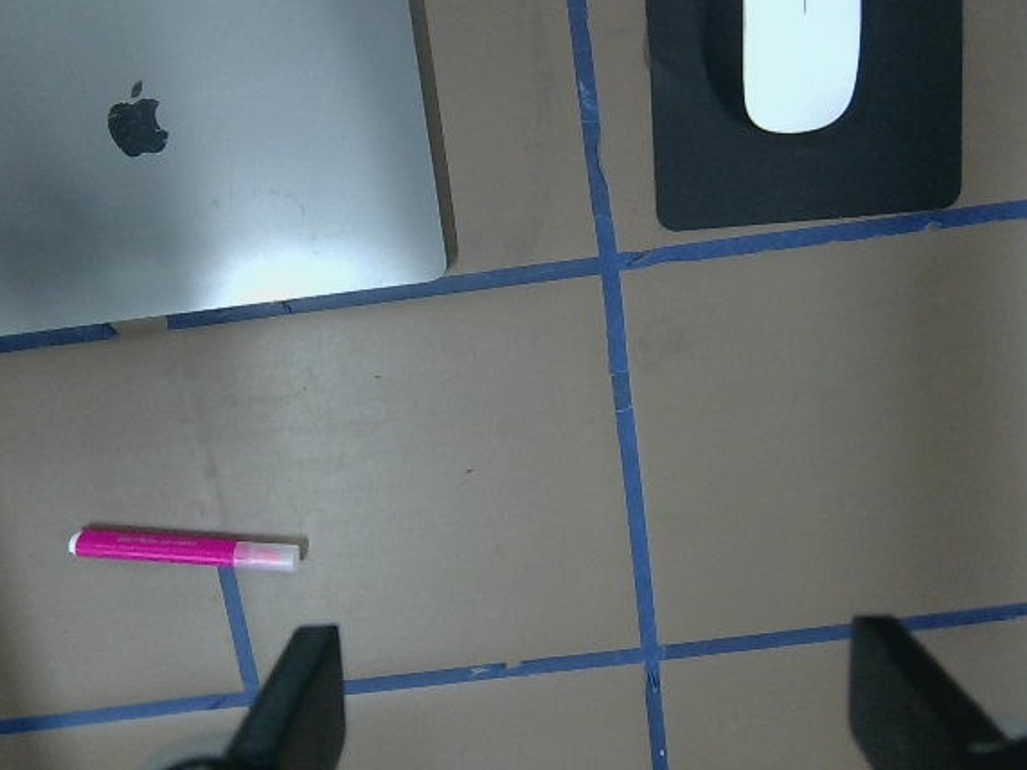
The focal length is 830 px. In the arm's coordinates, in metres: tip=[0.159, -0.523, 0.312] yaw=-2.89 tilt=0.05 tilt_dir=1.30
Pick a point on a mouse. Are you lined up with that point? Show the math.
Mouse: pixel (799, 15)
Going straight down, the gripper lands at: (565, 365)
Gap right in the picture ~ 0.118 m
Gap up in the picture ~ 0.182 m
Picture right, in the arm's axes = (cos(yaw), sin(yaw)) = (cos(-2.89), sin(-2.89)) = (-0.969, -0.249)
Picture up, in the arm's axes = (-sin(yaw), cos(yaw)) = (0.249, -0.969)
Move = gap right * picture right + gap up * picture up = 0.118 * (-0.969, -0.249) + 0.182 * (0.249, -0.969) = (-0.069, -0.206) m
New position = tip + move = (0.159, -0.523) + (-0.069, -0.206) = (0.090, -0.729) m
Length of the move = sqrt((-0.069)**2 + (-0.206)**2) = 0.217 m
Lined up (within 0.02 m)? 0.217 >= 0.02, so no
